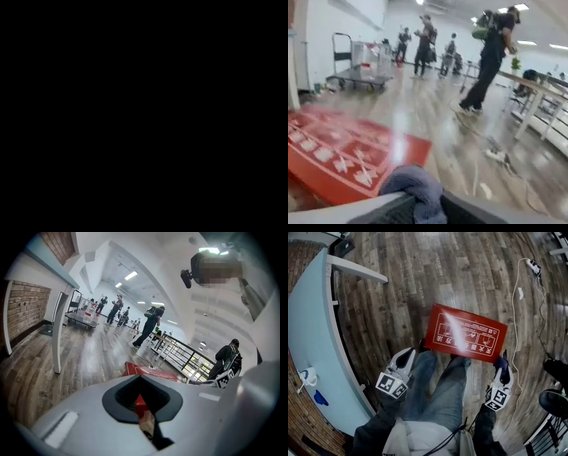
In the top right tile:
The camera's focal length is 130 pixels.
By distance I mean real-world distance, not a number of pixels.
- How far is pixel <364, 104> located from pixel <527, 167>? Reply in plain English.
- Estimated: 2.01 metres.
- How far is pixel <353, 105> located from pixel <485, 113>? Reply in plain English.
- Estimated: 2.12 metres.
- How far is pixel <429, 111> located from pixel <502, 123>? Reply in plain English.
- Estimated: 1.31 metres.
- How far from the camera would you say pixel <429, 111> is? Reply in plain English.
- It's 1.80 metres away.
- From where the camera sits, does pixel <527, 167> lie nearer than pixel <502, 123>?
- yes
